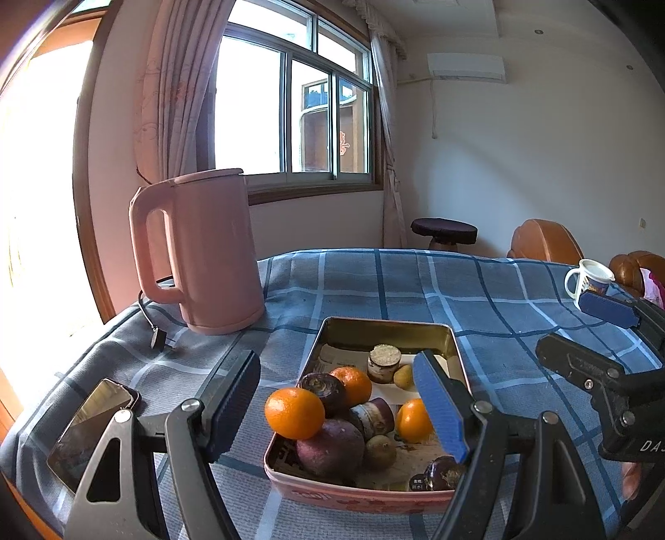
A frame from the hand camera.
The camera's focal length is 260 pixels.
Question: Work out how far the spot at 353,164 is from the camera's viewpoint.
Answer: About 211.0 centimetres.

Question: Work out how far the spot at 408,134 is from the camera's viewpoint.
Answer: About 226.9 centimetres.

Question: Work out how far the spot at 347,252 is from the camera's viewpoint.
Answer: About 48.5 centimetres.

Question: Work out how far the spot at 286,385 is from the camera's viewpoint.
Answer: About 25.2 centimetres.

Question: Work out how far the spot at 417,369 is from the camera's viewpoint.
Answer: About 11.3 centimetres.

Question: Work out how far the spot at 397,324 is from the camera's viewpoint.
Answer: About 28.5 centimetres.

